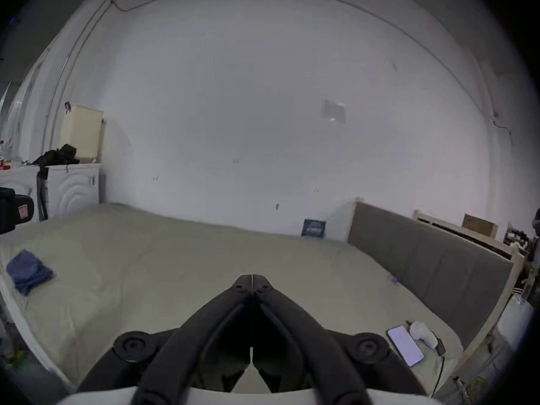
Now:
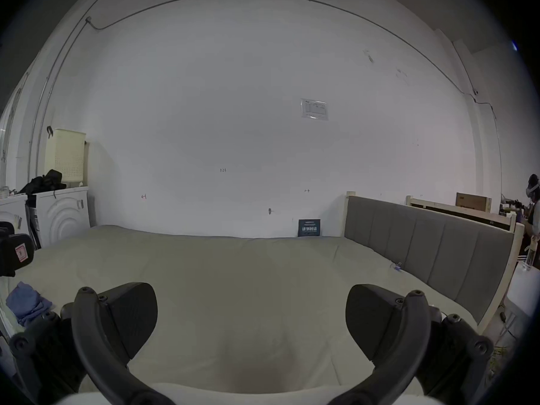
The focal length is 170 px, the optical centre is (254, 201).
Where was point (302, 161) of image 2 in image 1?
[315, 162]
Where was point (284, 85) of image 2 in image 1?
[306, 84]
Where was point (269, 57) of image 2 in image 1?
[292, 55]
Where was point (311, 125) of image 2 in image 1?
[328, 127]
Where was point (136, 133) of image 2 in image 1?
[154, 116]
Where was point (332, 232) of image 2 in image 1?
[337, 236]
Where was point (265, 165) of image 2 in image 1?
[278, 161]
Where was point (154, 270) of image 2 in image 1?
[157, 251]
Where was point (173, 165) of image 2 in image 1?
[187, 151]
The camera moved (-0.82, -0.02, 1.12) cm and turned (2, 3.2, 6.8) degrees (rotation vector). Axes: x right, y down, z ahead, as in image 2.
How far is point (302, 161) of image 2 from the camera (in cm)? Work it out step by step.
Same point in image 1: (315, 162)
Lens distortion: small
Without the rotation = (315, 162) rotated by (-2, -3.2, -6.8) degrees = (300, 163)
Disparity in x = 300 - 302 = -2 px, too small to triangulate
Estimated depth ≈ 119.9 cm
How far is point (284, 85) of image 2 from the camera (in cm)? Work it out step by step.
Same point in image 1: (306, 84)
Lens distortion: too large to triangulate
Estimated depth ≈ 112.0 cm
